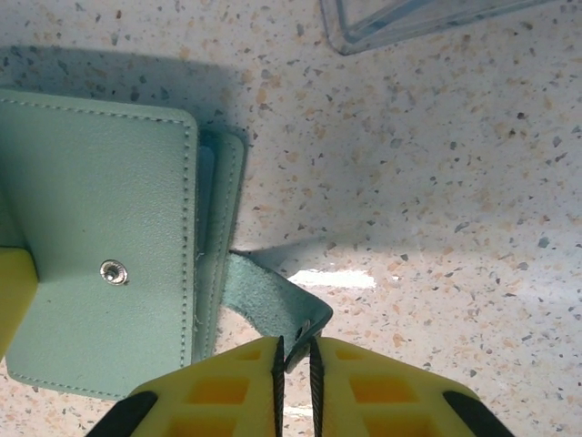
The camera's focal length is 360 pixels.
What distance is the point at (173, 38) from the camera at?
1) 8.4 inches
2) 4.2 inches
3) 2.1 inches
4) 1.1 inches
2
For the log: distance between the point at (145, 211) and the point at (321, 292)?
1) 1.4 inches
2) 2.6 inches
2
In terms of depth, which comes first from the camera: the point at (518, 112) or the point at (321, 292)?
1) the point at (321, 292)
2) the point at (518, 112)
2
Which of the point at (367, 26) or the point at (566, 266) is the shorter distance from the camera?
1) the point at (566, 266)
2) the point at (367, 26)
2
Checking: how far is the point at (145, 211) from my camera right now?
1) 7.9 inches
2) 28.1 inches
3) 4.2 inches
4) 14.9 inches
3
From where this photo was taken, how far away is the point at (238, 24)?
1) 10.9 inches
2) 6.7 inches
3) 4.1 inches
3
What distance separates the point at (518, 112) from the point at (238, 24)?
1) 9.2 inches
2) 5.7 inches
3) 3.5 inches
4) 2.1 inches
3
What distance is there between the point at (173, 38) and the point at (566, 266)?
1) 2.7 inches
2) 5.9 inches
2
